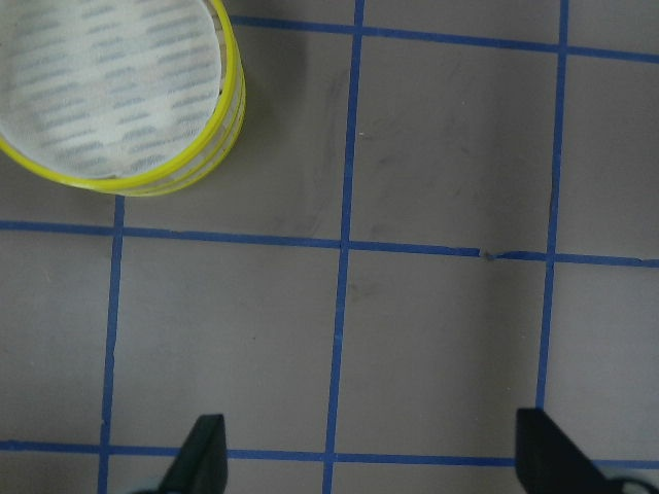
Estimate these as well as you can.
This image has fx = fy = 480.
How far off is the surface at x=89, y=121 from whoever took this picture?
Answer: 41.9 cm
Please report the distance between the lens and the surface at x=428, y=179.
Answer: 53.1 cm
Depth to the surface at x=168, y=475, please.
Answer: 11.1 cm
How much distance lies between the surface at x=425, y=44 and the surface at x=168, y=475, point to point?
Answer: 51.8 cm
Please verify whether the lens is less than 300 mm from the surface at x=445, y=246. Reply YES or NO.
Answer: NO
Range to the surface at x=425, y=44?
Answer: 52.8 cm
